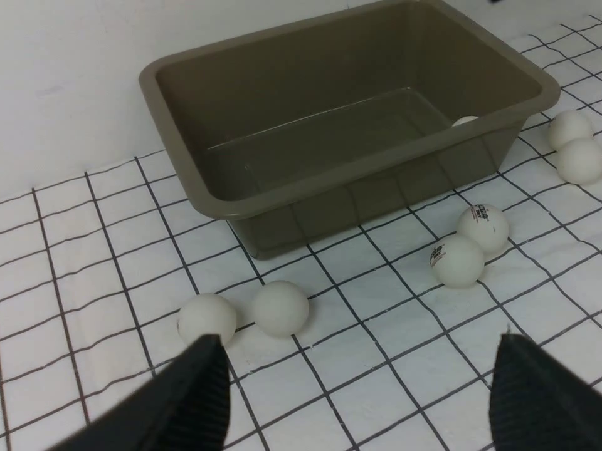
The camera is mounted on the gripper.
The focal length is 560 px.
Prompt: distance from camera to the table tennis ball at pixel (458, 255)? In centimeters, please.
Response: About 40.6 cm.

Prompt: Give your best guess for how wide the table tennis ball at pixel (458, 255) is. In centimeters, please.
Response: It measures about 3.8 cm.

